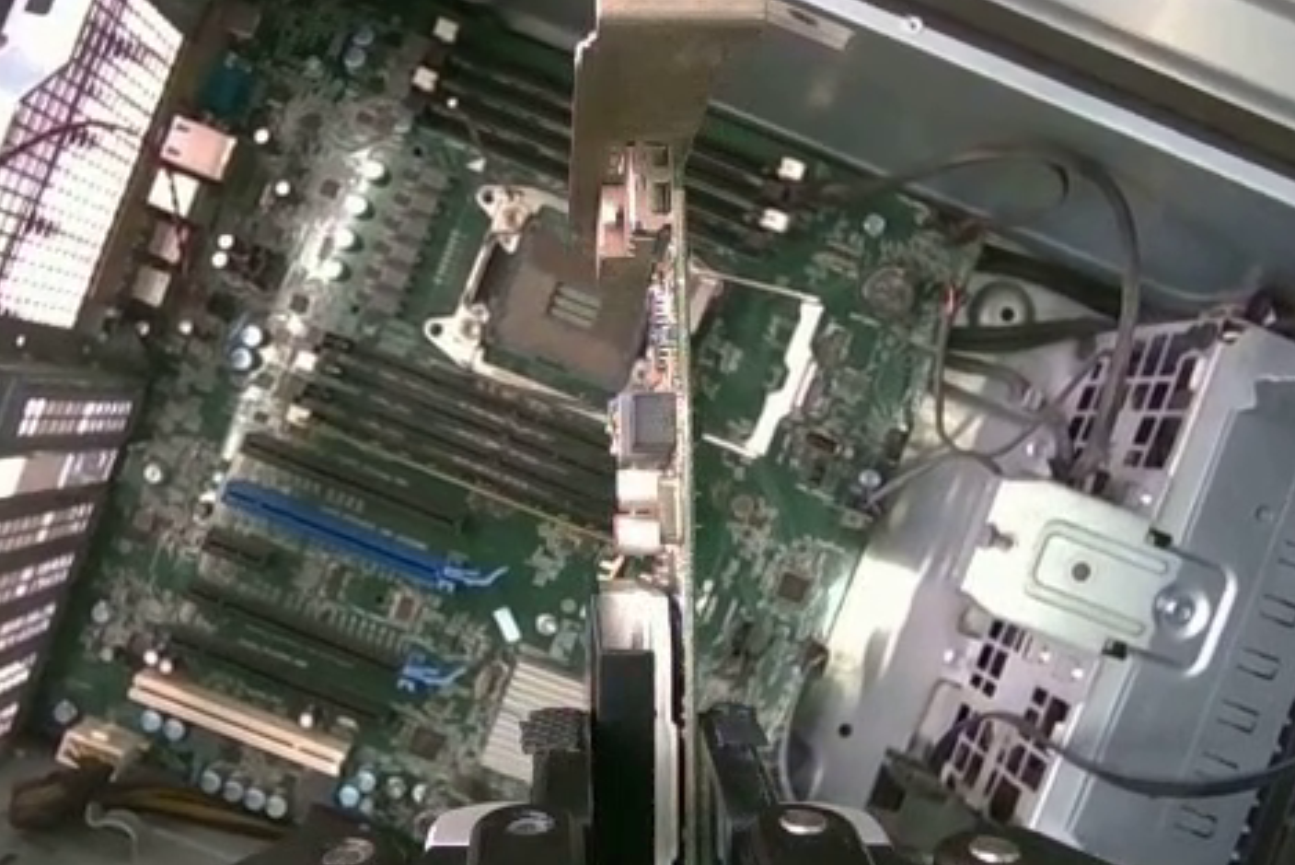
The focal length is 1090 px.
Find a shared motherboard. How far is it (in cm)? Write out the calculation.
Location: (360, 537)
Edges: (151, 334), (844, 585)
Span in the image = √((844 - 151)² + (585 - 334)²) = 737 px
Physical span ≈ 28.9 cm
Distance from the camera = focal length × physical span / span in the image = 1090 × 28.9 / 737 = 42.7 cm
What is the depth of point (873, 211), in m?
0.432
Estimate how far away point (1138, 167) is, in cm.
31.2
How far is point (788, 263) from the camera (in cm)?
43.0
